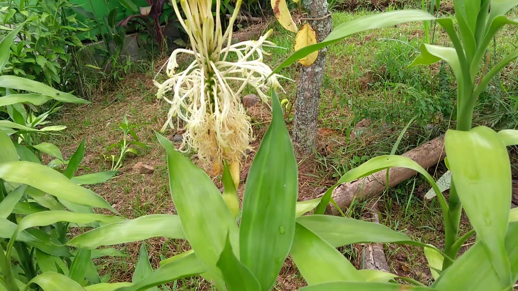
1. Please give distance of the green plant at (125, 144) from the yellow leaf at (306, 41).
1.15 metres
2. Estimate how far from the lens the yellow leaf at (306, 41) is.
1.53 metres.
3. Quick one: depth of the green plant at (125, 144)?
2.25 metres or so.
